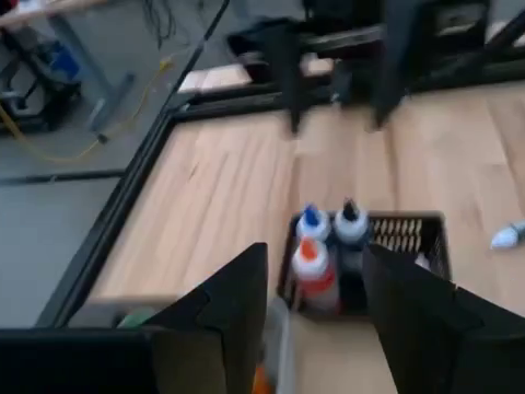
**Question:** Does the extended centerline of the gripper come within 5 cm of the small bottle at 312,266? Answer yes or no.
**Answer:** No

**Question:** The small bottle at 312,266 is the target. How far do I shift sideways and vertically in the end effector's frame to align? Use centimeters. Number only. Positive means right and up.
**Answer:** (1.2, -10.0)

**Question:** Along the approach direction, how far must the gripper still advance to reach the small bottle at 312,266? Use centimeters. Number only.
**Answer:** 16.7

